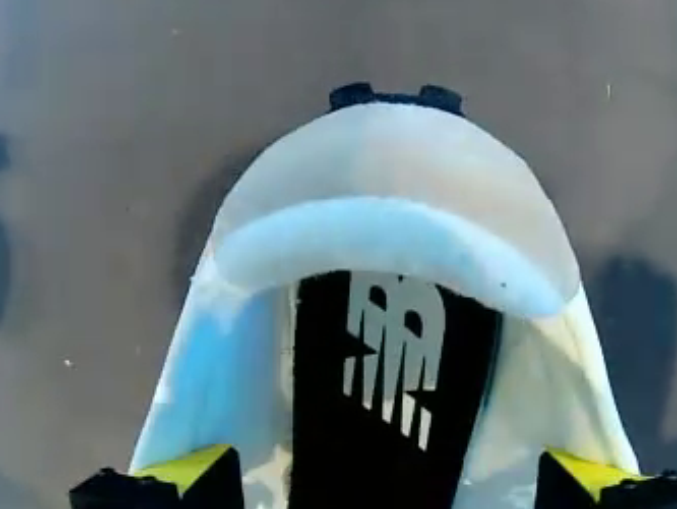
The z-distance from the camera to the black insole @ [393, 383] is 121mm.
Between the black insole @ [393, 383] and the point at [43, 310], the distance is 183mm.
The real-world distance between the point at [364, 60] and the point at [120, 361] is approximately 169mm.
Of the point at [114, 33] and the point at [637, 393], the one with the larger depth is the point at [114, 33].
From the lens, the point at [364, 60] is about 163mm away.
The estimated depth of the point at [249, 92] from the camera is 169mm.
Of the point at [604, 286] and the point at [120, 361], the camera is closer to the point at [604, 286].
